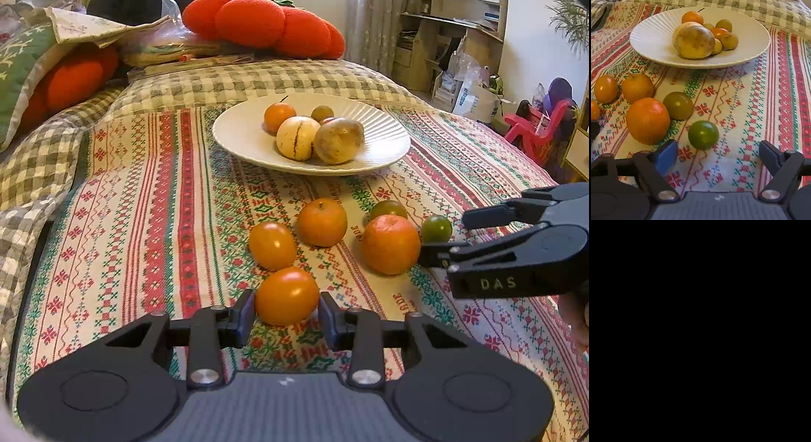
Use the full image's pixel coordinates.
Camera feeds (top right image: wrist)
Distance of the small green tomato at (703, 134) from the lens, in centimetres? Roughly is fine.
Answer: ~15 centimetres.
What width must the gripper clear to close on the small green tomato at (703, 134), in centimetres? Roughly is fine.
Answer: ~3 centimetres.
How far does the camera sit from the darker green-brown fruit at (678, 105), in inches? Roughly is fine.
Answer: ~7 inches.
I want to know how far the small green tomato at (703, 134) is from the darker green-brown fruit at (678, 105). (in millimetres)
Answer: ~43 millimetres.
